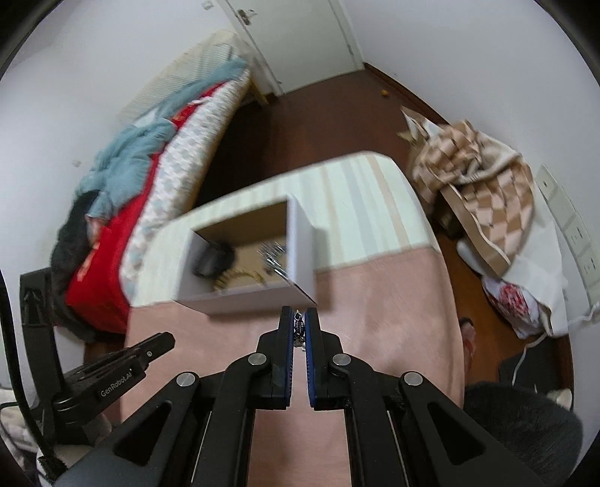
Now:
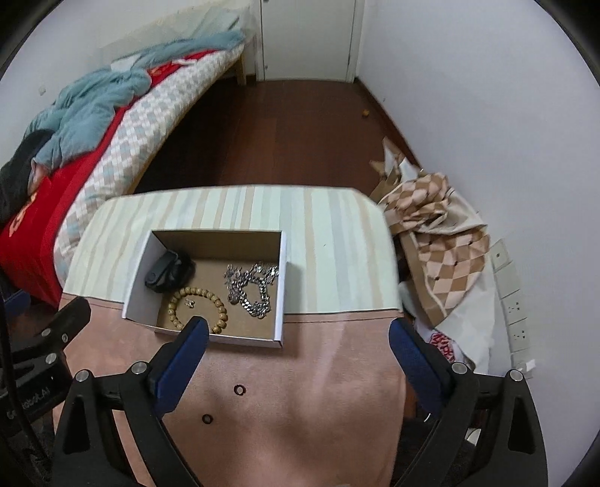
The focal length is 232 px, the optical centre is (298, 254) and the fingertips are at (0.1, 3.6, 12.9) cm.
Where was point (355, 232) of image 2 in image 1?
[370, 184]
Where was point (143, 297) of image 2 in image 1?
[193, 285]
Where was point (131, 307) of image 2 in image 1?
[182, 293]
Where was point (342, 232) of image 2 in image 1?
[358, 188]
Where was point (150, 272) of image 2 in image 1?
[197, 264]
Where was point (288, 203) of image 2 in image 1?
[307, 180]
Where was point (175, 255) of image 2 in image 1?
[216, 245]
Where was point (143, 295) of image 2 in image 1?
[193, 283]
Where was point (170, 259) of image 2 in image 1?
[212, 251]
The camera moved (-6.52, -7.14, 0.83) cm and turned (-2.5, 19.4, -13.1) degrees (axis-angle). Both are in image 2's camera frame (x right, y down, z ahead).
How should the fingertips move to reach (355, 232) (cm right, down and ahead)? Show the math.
In image 1: (370, 184)
Lens distortion: too large to triangulate
Estimated depth ~ 33.3 cm
Right of the camera ~ 8.4 cm
Down from the camera ~ -3.3 cm
Offset = (right, down, depth) - fingertips = (8.4, -3.3, 33.3) - (0.1, 3.6, 12.9) = (8.3, -6.9, 20.4) cm
Is that point where the fingertips would close? no
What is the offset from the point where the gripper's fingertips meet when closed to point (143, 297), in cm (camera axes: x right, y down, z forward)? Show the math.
In image 1: (193, 285)
Lens distortion: too large to triangulate
Estimated depth ~ 23.5 cm
Right of the camera ~ -19.0 cm
Down from the camera ~ 5.2 cm
Offset = (right, down, depth) - fingertips = (-19.0, 5.2, 23.5) - (0.1, 3.6, 12.9) = (-19.1, 1.6, 10.6) cm
Is that point where the fingertips would close? no
